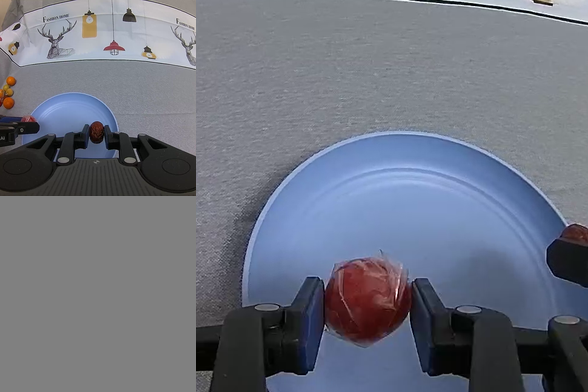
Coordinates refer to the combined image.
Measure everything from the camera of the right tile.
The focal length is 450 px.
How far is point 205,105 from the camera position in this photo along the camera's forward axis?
267mm

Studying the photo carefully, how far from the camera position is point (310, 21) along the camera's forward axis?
335 millimetres

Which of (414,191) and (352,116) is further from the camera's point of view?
(352,116)

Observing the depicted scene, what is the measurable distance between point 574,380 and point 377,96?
26.9 centimetres

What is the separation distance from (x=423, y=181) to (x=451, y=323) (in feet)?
0.567

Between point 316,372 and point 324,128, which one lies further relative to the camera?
point 324,128

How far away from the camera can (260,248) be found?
0.694 feet

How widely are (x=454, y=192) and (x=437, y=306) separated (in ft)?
0.552

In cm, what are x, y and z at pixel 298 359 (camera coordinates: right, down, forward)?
(-2.2, 3.9, 10.1)

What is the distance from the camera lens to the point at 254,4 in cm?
32.8

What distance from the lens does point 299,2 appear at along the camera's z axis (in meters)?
0.344

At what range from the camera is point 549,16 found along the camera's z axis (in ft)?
1.513

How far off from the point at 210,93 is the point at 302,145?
7.2 cm

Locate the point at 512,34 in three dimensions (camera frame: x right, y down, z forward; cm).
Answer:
(11.8, -15.6, 40.9)

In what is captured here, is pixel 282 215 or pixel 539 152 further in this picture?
pixel 539 152

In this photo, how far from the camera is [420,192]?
0.275 meters

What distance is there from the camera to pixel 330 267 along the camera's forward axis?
0.236m
